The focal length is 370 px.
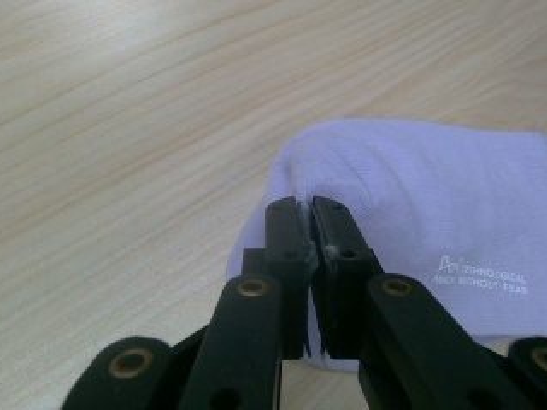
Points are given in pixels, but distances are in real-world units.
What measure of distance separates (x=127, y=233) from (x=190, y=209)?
0.026m

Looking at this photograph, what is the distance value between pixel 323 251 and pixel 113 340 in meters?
0.087

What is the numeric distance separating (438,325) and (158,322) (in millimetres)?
99

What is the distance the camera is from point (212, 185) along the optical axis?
15.4cm

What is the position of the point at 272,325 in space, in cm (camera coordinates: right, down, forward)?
(0.0, 2.0, 6.2)

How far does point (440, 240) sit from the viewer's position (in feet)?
0.464

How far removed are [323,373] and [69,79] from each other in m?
0.161

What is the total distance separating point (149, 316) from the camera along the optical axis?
13.1 cm

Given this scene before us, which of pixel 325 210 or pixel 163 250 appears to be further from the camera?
pixel 163 250

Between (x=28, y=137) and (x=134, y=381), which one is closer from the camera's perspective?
(x=134, y=381)

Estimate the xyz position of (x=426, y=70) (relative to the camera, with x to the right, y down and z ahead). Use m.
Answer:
(0.082, -0.072, 0.199)

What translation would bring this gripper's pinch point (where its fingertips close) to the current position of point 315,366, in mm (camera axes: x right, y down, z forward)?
(7, 50, 17)

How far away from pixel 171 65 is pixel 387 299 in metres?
0.150

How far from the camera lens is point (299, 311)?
0.080 m

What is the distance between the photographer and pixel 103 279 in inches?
5.25

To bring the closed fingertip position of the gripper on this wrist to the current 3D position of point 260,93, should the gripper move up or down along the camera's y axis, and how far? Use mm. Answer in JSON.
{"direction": "up", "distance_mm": 61}

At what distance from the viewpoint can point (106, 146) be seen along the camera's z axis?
15.3 centimetres

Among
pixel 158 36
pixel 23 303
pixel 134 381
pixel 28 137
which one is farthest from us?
pixel 158 36

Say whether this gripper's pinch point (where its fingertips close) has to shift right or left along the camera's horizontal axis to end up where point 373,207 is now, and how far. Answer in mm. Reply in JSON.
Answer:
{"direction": "right", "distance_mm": 27}

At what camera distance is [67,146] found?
0.492 feet

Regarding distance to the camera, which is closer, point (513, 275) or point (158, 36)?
point (513, 275)

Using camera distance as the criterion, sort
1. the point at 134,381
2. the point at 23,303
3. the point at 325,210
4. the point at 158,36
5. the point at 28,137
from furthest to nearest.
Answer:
the point at 158,36 → the point at 28,137 → the point at 23,303 → the point at 325,210 → the point at 134,381

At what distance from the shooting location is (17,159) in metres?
0.145

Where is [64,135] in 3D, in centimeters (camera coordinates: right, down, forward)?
(-8.7, -2.9, 15.1)

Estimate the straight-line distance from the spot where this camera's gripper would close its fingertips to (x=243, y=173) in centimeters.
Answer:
5.4

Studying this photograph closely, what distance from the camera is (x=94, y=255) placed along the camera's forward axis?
136 mm

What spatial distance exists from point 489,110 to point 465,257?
9.4 centimetres
